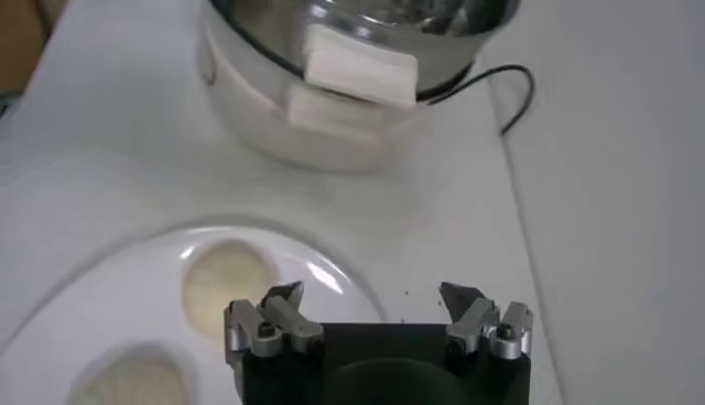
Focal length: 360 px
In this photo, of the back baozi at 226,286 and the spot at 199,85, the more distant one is the spot at 199,85.
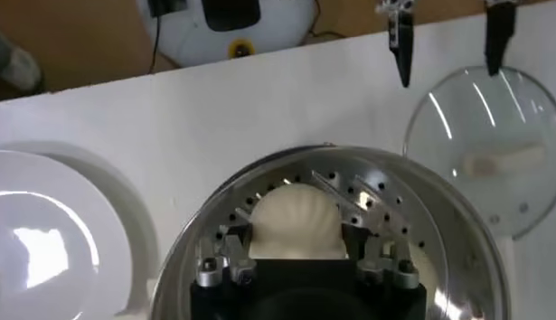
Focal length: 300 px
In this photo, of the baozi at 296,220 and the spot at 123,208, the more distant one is the spot at 123,208.
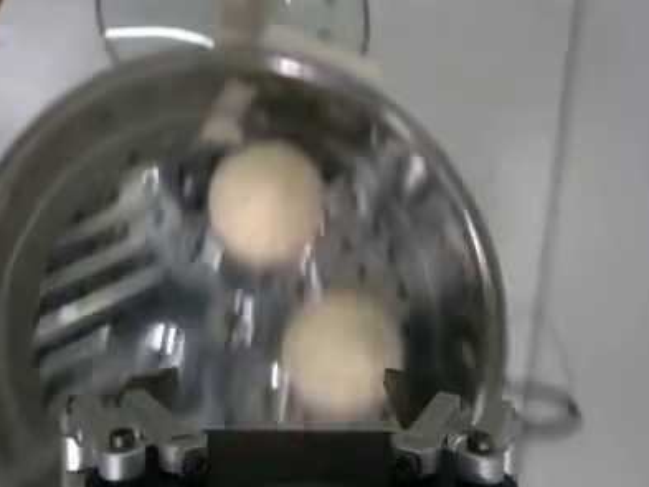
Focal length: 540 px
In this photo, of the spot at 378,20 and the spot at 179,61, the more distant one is the spot at 378,20.
